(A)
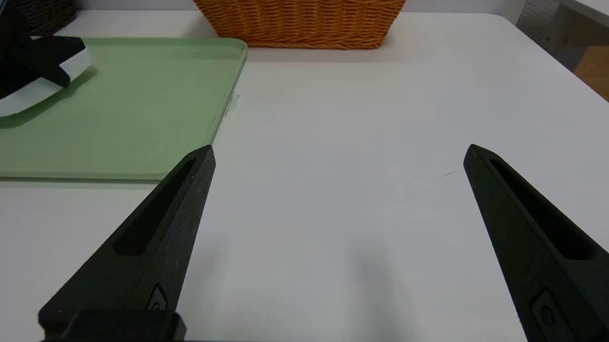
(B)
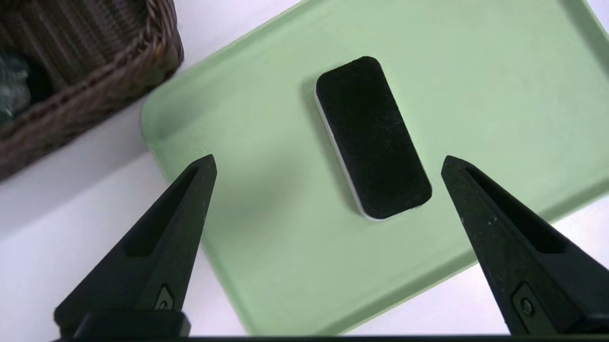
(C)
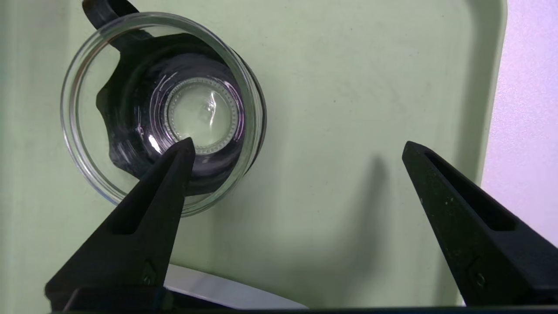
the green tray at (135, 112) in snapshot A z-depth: 0.34 metres
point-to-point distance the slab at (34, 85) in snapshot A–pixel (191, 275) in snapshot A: 0.27 metres
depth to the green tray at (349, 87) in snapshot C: 0.15 metres
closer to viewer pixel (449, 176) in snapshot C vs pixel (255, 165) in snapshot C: pixel (449, 176) in snapshot C
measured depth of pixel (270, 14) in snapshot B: 0.28 metres
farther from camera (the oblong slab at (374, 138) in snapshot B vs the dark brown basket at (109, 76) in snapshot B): the oblong slab
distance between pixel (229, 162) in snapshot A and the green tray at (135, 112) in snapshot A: 0.13 metres
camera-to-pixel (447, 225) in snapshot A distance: 0.23 metres
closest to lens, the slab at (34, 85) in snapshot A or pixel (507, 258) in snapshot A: pixel (507, 258) in snapshot A
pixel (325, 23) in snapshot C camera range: 0.15 metres
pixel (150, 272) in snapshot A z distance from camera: 0.07 metres
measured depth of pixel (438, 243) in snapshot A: 0.22 metres
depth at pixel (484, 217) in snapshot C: 0.08 metres
